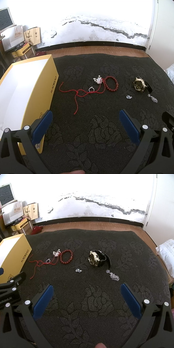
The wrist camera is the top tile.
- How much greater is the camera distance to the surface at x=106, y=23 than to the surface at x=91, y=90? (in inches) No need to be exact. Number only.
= 31
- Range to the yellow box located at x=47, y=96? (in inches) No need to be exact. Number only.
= 9
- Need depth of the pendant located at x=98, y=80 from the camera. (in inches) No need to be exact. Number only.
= 13
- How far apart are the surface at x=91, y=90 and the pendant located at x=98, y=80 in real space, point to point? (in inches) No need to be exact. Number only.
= 2
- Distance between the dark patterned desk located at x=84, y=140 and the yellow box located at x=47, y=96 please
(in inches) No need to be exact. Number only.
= 7
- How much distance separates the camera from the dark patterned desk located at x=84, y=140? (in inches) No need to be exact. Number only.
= 8
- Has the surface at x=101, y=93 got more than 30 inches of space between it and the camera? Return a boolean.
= False
